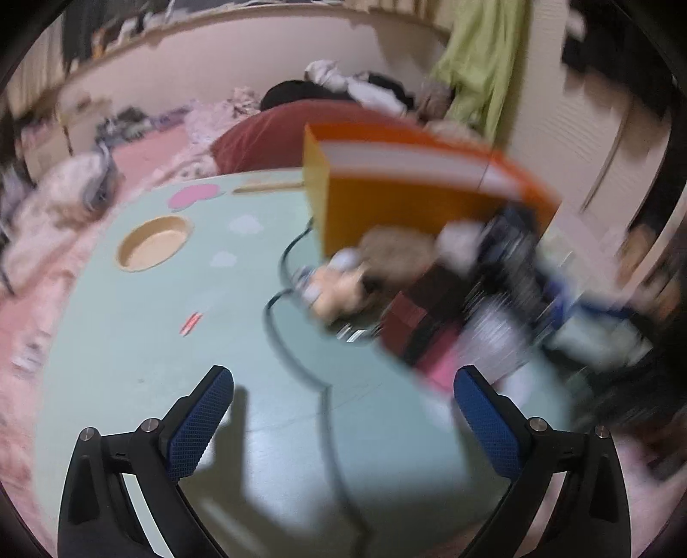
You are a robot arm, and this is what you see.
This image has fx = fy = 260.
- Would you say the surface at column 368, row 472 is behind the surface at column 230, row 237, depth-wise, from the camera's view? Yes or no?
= no
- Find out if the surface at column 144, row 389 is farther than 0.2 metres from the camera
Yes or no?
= no
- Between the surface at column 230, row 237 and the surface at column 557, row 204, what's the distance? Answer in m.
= 0.310
